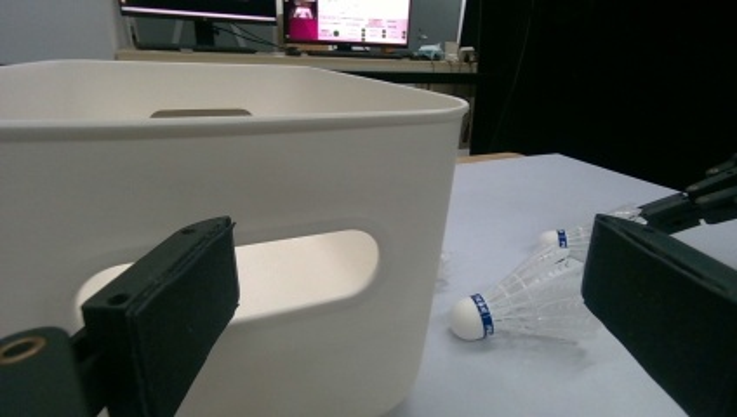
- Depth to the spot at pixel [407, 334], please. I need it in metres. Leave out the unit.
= 0.161
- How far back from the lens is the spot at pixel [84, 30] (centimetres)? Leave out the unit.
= 109.3
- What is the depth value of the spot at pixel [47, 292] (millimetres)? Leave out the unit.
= 92
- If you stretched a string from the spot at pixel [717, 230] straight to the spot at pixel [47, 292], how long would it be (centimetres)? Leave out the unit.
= 55.2
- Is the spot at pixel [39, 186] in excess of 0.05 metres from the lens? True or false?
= true
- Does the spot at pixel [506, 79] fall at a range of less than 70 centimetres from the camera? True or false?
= false
